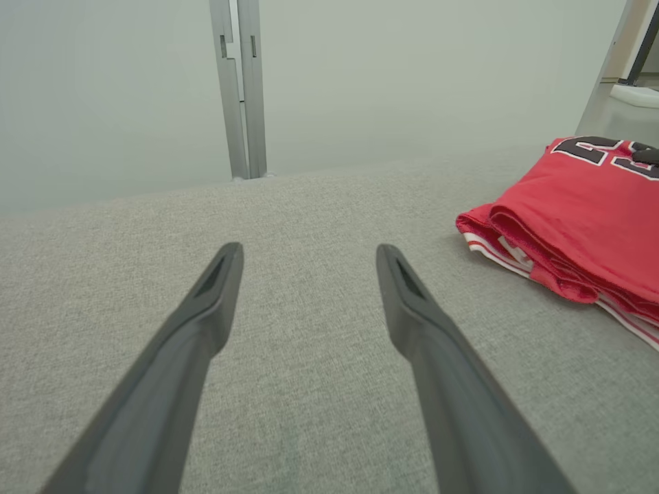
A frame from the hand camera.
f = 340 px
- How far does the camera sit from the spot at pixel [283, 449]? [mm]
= 152
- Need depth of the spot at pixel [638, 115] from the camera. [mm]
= 2200
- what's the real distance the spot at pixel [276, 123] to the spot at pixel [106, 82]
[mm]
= 309
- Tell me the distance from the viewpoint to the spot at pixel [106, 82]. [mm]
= 510
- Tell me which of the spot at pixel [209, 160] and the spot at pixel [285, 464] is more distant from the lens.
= spot at pixel [209, 160]
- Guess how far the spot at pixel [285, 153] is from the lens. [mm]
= 711
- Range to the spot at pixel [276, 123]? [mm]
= 665
